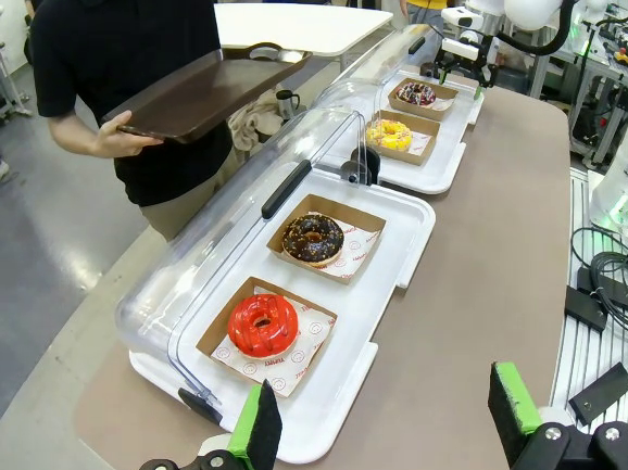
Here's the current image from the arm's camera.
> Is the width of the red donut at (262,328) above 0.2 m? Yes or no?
No.
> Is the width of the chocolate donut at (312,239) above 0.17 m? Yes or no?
No.
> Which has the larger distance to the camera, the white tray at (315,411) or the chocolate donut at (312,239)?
The chocolate donut.
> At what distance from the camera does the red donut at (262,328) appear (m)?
0.488 m.
